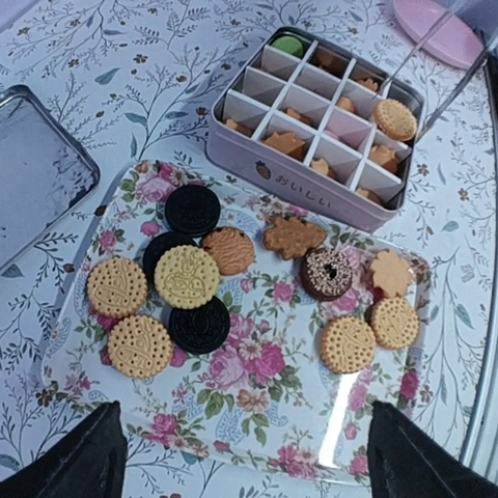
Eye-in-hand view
### Which side of the image should the small pale cookie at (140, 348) move toward to become horizontally centred? Return JSON.
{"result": "right"}

### Is the golden round biscuit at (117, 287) situated to the left of the gripper? Return JSON.
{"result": true}

### Locate the floral tray at (258, 404) first; is the small pale cookie on its left or right side in the image? Return JSON.
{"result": "left"}

